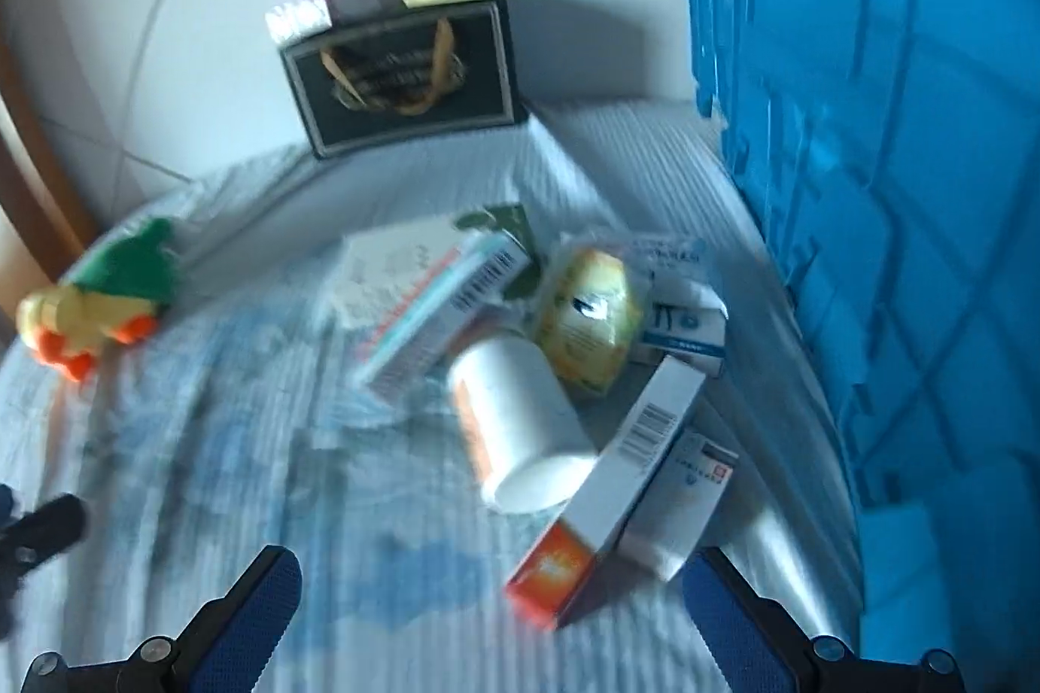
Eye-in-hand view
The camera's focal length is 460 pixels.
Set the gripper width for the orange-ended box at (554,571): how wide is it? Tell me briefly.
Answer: I'd put it at 2 cm.
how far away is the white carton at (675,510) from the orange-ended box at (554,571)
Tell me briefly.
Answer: Roughly 6 cm in a straight line.
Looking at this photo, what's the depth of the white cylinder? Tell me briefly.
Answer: Estimated at 18 cm.
